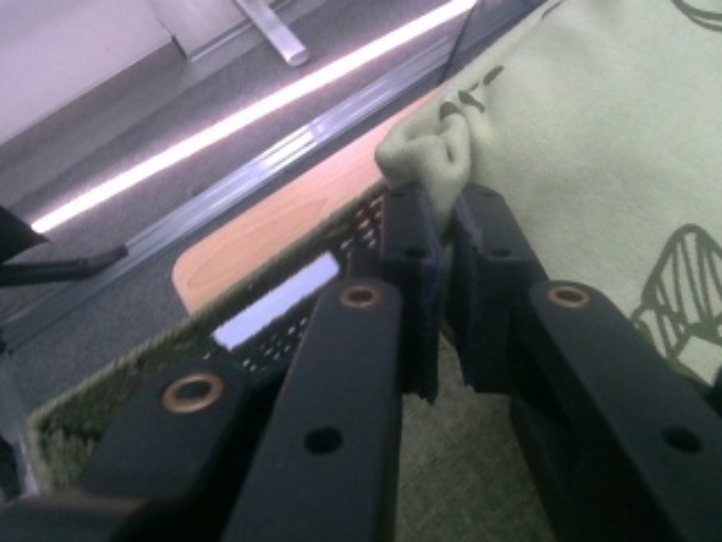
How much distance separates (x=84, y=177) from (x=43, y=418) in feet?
4.591

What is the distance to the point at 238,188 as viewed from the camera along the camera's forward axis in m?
1.313

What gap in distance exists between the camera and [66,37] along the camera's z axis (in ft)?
4.852

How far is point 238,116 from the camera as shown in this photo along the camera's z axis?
56.50 inches

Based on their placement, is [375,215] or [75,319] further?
[75,319]

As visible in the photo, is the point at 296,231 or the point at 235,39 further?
the point at 235,39

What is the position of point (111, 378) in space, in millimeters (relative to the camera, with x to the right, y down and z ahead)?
(-123, 53, 254)

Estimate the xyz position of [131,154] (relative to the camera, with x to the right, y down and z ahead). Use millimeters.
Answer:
(-650, -333, 1455)

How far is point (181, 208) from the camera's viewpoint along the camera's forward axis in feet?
4.339

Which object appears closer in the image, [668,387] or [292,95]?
[668,387]

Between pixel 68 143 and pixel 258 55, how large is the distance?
24.47 inches

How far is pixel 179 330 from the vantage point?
257 mm

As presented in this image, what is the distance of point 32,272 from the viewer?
1207 mm

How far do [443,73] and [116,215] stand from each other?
965mm

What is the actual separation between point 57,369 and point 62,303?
0.169 m

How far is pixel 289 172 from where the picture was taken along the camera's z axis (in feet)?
4.254

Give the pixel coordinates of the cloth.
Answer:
(696, 147)

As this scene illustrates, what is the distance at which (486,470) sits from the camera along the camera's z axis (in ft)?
0.957
